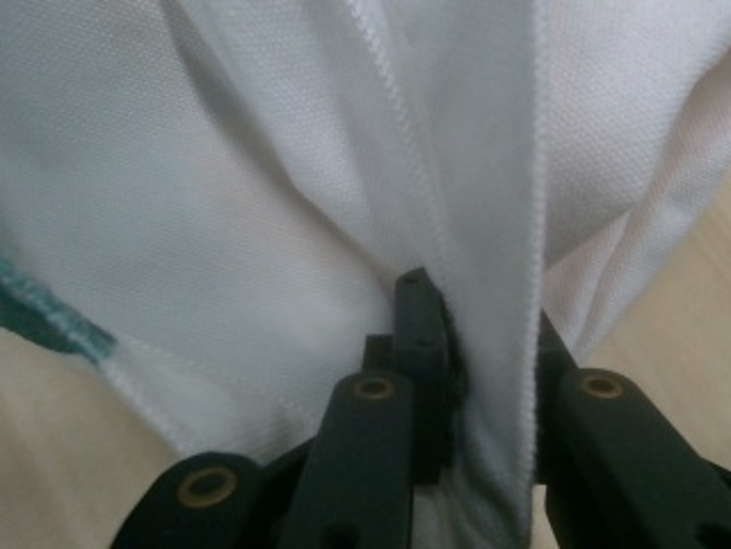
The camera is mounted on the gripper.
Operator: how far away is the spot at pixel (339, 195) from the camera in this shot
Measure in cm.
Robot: The range from the camera to the spot at pixel (339, 195) is 10.1 cm.
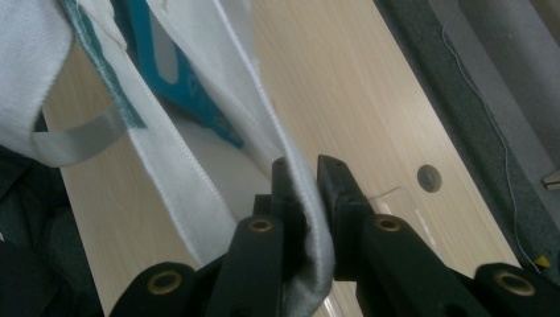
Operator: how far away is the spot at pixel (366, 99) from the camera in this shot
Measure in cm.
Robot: The range from the camera to the spot at pixel (366, 99) is 50.0 cm.
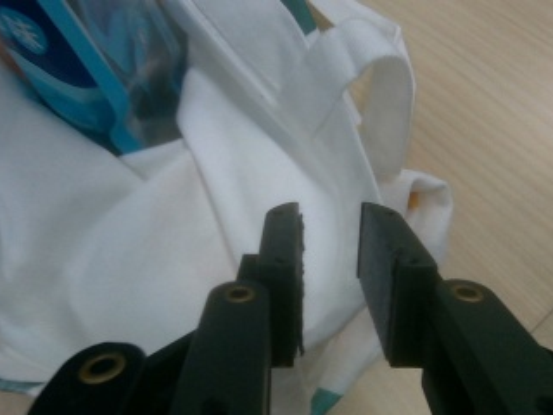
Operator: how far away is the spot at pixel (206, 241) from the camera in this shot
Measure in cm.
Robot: The range from the camera to the spot at pixel (206, 241) is 16.1 cm.
